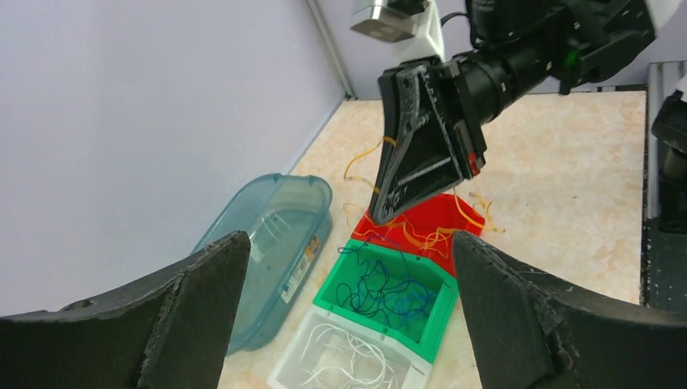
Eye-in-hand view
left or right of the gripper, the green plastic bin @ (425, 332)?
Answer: right
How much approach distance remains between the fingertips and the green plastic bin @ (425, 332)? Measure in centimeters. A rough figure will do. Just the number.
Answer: 8
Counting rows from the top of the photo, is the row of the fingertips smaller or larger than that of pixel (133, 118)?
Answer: larger
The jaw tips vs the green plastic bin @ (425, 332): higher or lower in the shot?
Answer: higher
